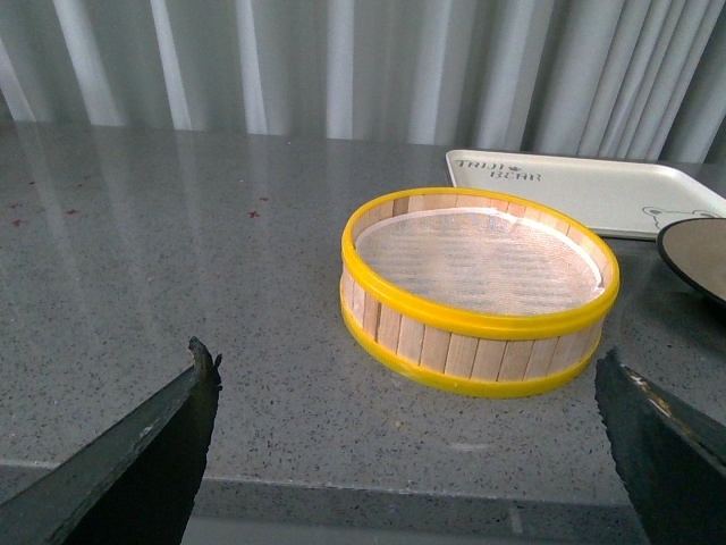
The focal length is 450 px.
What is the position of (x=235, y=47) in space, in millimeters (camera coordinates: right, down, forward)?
(-208, -379, 735)

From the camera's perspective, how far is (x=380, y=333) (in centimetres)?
32.5

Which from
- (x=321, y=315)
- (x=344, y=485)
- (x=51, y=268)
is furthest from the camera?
(x=51, y=268)

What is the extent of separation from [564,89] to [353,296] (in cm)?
61.7

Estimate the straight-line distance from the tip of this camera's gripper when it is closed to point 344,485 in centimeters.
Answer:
17.9

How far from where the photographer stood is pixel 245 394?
30.5 centimetres

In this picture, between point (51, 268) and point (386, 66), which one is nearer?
point (51, 268)

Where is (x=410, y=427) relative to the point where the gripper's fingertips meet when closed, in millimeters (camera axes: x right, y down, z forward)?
(21, 73, 186)

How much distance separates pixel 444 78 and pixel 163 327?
0.599 m

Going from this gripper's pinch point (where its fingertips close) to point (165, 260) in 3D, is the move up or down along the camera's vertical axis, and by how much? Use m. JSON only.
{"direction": "up", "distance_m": 0.040}

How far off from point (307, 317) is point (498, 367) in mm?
159

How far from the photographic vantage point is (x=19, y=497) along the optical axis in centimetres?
6.1

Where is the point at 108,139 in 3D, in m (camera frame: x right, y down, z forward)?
(-0.431, -0.238, 0.762)

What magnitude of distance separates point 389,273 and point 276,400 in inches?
5.69

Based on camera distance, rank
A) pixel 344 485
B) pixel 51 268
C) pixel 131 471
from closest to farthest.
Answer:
pixel 131 471 → pixel 344 485 → pixel 51 268

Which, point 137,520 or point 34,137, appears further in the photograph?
point 34,137

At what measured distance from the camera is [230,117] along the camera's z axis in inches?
31.85

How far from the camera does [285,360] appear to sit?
1.095 feet

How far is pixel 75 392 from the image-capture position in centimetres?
29.9

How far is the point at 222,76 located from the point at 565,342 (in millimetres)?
718

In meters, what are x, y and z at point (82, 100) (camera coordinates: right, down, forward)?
(-0.504, -0.321, 0.806)

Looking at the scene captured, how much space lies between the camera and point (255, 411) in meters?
0.293

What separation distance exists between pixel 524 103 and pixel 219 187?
1.697 feet

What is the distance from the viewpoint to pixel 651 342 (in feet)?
1.229

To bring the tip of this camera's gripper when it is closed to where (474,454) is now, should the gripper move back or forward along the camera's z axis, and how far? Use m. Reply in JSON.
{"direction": "forward", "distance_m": 0.171}

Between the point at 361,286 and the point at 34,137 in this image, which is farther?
the point at 34,137

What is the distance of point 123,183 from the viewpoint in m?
0.600
